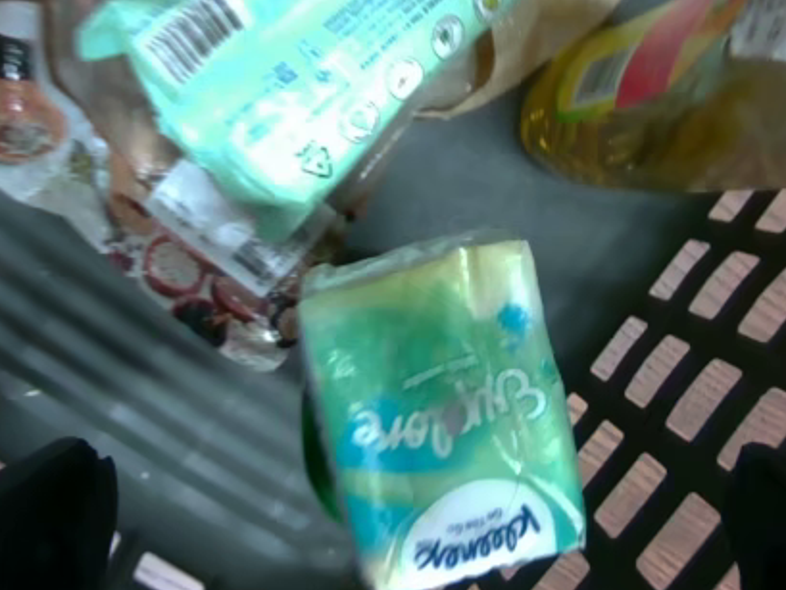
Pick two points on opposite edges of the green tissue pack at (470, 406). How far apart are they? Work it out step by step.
Physical size ≈ 5.4 cm
Edges: (317, 437), (562, 388)
Size in pixels = sqrt((562 - 317)^2 + (437 - 388)^2) = 250 px
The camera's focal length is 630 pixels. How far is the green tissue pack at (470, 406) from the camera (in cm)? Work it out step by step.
Depth = focal length * physical size / size in pixels = 630 * 5.4 / 250 = 13.6 cm
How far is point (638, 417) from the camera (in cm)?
20.4
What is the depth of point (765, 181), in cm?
13.1
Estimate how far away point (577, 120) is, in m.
0.19
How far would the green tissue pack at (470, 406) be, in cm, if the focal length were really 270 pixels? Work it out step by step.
Depth = focal length * physical size / size in pixels = 270 * 5.4 / 250 = 5.8 cm
